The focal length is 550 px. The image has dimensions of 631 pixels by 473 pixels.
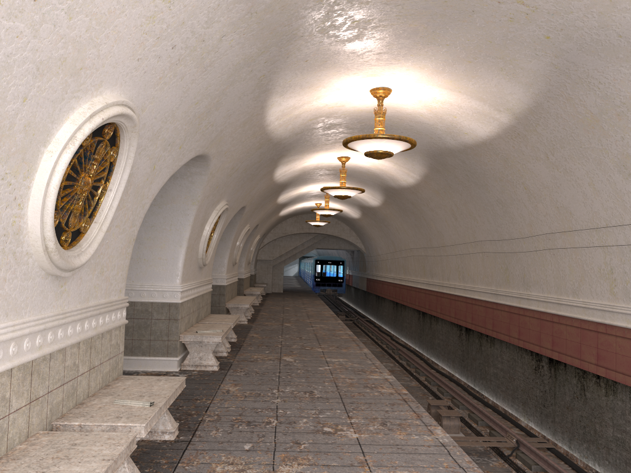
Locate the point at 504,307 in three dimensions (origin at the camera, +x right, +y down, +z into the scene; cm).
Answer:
(351, 131, 1013)

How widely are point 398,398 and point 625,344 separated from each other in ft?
9.12

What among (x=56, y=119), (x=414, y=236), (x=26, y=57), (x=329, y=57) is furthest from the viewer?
(x=414, y=236)

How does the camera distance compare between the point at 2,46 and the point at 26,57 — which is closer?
the point at 2,46

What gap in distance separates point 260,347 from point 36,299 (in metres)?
7.19

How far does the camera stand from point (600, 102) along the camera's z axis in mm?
5513

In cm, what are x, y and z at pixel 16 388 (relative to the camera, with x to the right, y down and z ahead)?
(-170, 87, 310)

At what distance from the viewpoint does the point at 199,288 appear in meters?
9.58

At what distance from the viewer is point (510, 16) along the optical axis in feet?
16.4

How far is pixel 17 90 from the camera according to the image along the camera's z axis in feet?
8.23

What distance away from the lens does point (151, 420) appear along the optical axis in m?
3.82

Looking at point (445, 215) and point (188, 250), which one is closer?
point (188, 250)

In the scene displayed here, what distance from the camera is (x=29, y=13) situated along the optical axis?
2.31 m

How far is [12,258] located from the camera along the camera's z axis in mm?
2949

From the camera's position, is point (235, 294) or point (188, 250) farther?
point (235, 294)

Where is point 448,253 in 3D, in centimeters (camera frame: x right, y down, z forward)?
(326, 42, 1341)

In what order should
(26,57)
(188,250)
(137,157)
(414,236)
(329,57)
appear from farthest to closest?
(414,236) → (188,250) → (329,57) → (137,157) → (26,57)

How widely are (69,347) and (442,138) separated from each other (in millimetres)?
6839

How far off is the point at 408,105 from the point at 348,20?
3.11 meters

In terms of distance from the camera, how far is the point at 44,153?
9.81ft

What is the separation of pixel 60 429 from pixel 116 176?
178cm

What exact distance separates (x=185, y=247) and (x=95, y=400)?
152 inches

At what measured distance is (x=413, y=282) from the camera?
17414 mm
